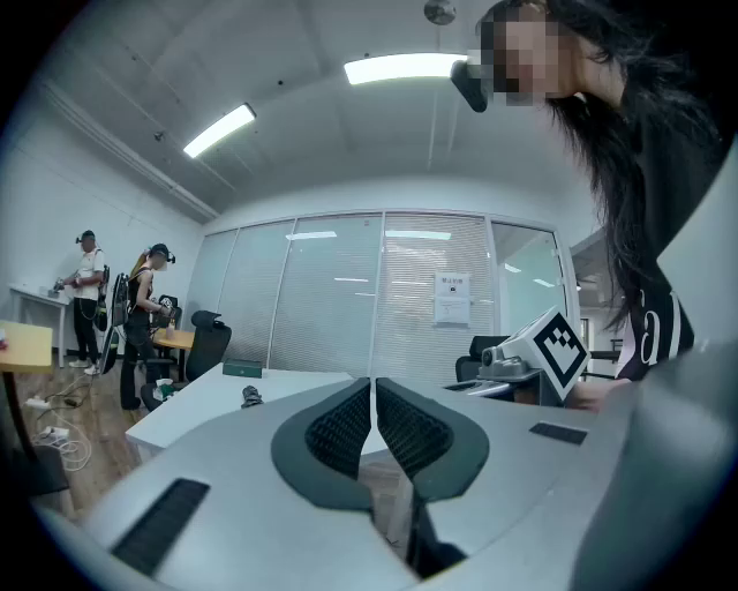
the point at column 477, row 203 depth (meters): 1.6
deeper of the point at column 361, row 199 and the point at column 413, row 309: point at column 361, row 199
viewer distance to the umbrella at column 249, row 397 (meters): 0.5
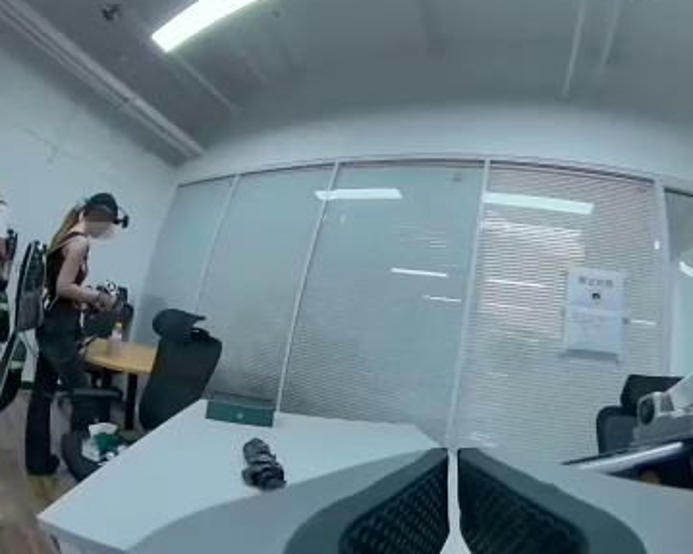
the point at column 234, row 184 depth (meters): 2.7
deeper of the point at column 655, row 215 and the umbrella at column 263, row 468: point at column 655, row 215
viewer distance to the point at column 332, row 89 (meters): 2.5
